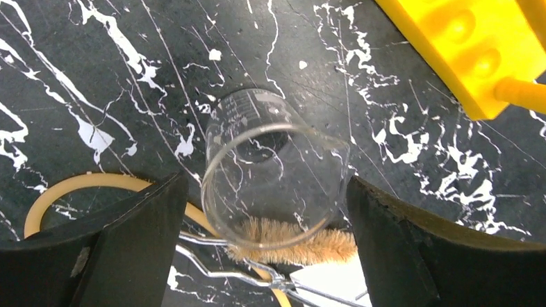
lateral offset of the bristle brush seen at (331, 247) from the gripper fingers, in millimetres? I'd say 44 mm to the right.
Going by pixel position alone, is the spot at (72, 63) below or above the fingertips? In the photo, the spot at (72, 63) is above the fingertips.
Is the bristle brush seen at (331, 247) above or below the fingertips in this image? The bristle brush seen at (331, 247) appears below the fingertips in the image.
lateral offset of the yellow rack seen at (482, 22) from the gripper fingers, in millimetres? I'd say 119 mm to the right.
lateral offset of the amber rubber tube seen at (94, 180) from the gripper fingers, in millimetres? I'd say 98 mm to the left.
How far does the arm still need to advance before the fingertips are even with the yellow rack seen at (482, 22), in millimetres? About 73 mm along the axis.
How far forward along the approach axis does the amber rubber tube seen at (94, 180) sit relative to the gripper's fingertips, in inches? 0.4 in from the fingertips.
